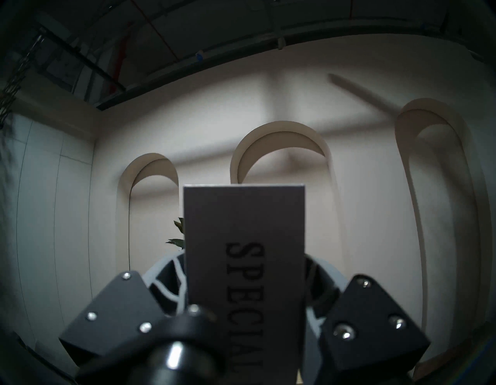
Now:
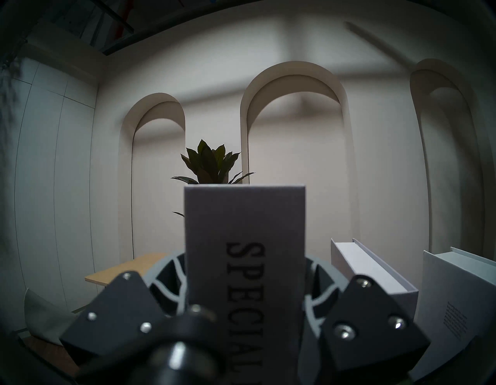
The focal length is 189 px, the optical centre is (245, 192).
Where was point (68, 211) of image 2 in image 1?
[69, 266]
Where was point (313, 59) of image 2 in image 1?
[297, 118]
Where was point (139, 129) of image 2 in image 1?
[136, 185]
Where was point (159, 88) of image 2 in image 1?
[154, 148]
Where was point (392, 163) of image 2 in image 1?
[380, 217]
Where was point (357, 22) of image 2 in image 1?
[339, 72]
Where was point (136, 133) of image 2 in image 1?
[132, 189]
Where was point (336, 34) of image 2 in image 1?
[318, 89]
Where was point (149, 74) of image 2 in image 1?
[144, 133]
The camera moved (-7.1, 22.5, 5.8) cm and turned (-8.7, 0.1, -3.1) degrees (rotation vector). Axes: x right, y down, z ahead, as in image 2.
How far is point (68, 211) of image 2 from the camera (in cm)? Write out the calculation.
Match in image 1: (69, 266)
Lens distortion: too large to triangulate
Depth by eye ≈ 157.7 cm
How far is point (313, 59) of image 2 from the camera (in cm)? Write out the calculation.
Match in image 1: (297, 118)
Lens distortion: too large to triangulate
Depth by eye ≈ 132.0 cm
